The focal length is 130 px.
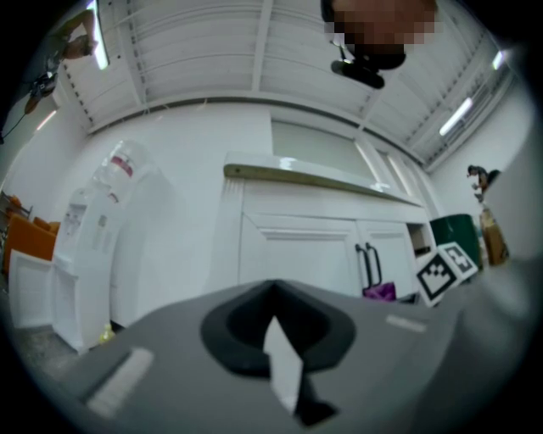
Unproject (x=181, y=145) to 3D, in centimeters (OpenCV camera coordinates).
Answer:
(-86.9, -68.7, 96.8)

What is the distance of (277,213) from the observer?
10.59 inches

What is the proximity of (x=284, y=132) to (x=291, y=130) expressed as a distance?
0.443ft

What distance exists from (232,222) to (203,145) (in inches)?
46.20

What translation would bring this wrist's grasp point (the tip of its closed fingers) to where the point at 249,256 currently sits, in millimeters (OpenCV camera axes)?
(-50, 17, 111)

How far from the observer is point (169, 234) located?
0.658m

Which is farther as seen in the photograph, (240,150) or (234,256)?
(240,150)

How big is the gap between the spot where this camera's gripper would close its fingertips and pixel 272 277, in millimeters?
121

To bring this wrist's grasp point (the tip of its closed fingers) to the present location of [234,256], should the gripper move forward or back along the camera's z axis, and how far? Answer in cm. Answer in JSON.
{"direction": "forward", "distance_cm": 10.5}

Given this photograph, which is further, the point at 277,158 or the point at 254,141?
the point at 254,141

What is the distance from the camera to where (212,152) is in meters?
0.988

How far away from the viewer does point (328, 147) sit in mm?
1576

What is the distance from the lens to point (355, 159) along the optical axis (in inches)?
63.72

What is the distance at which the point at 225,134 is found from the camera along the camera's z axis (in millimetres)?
1118

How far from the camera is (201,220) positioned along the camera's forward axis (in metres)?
0.735

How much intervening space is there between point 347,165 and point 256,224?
1.747 meters

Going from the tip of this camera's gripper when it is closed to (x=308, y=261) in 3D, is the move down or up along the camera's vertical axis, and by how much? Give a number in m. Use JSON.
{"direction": "down", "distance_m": 0.035}

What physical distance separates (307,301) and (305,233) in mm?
200

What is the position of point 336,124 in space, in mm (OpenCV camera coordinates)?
(1033, -1529, 1692)

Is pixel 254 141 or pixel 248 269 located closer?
pixel 248 269

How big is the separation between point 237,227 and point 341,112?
8.030ft

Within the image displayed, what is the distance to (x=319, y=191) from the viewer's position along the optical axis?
31.8 cm

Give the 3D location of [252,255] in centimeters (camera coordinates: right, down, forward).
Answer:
(-3.7, 6.9, 22.2)

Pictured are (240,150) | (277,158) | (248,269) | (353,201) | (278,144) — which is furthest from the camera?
(278,144)

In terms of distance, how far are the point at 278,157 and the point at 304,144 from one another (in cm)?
148.2

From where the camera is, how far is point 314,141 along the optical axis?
61.58 inches

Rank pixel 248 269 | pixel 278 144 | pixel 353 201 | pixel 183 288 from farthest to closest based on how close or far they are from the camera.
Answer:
pixel 278 144 > pixel 183 288 > pixel 353 201 > pixel 248 269
